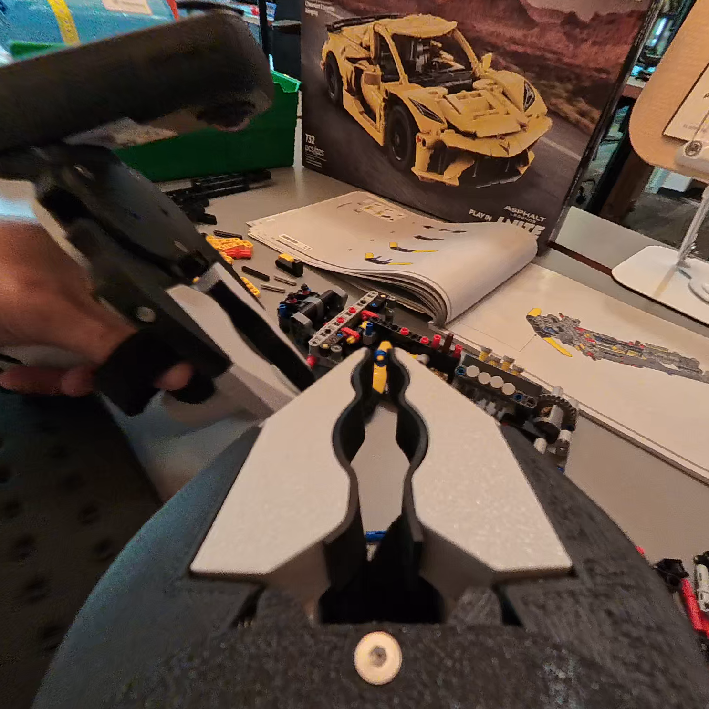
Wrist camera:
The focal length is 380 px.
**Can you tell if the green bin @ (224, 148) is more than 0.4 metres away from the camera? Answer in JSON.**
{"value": true}

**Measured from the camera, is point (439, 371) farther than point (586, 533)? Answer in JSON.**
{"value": true}

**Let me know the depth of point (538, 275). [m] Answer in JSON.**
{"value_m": 0.415}

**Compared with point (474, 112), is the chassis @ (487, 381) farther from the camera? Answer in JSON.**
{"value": false}

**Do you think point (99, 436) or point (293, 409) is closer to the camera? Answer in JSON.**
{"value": "point (293, 409)"}

